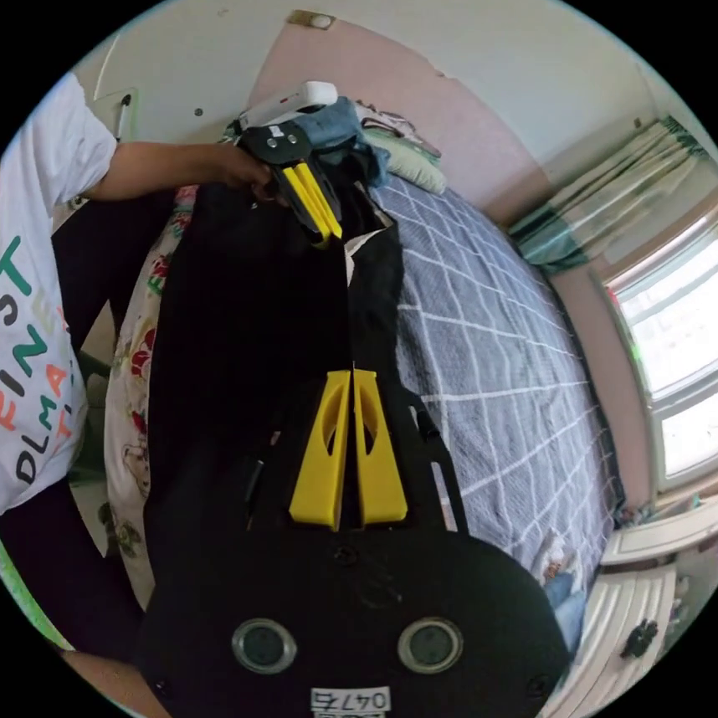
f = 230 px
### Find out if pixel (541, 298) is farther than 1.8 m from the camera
No.

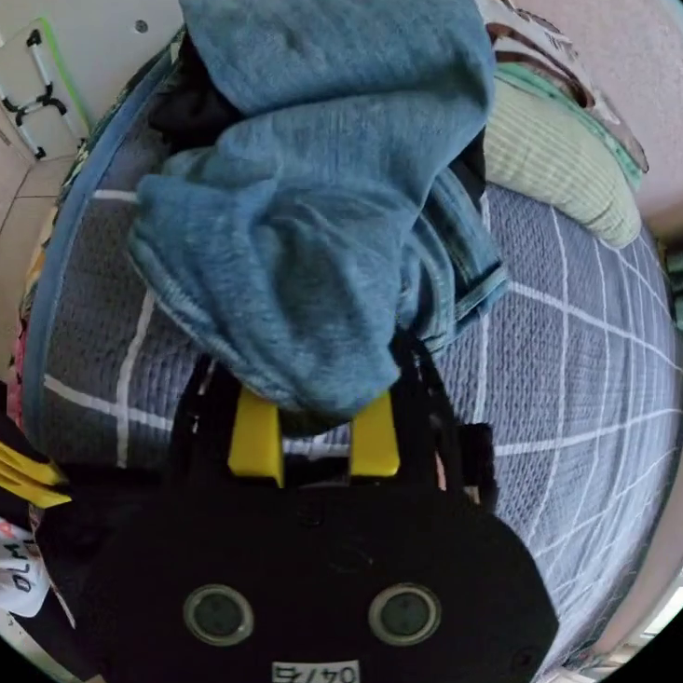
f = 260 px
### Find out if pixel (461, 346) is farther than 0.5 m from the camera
No.

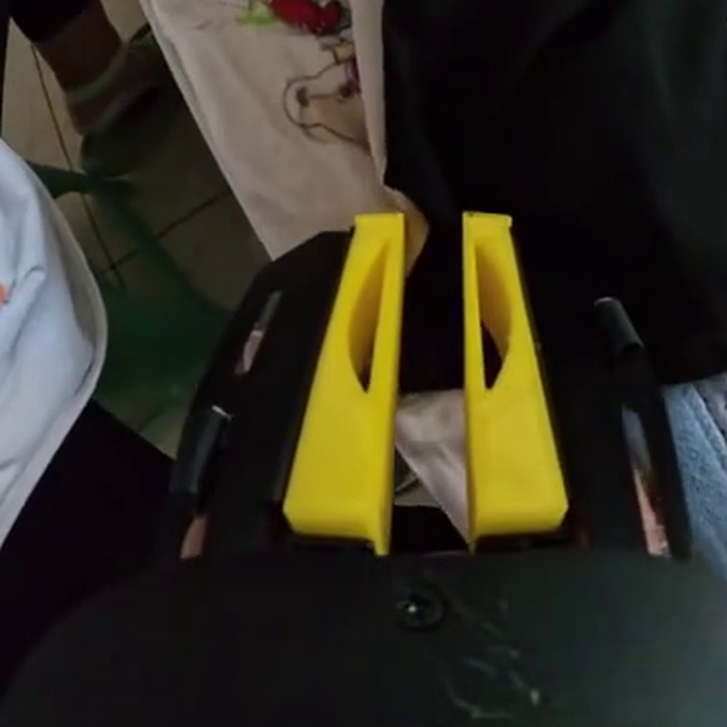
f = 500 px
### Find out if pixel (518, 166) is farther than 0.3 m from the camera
No.

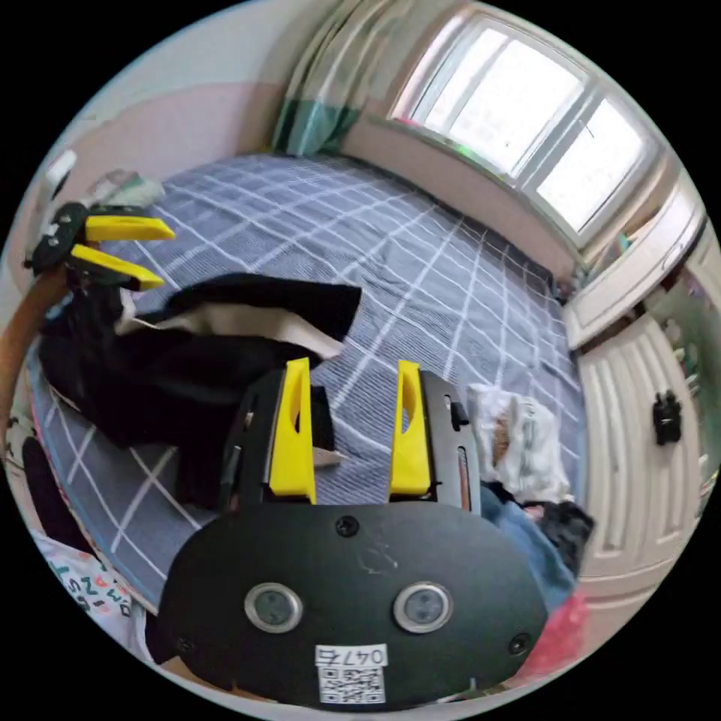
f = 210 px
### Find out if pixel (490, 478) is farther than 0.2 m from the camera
Yes.

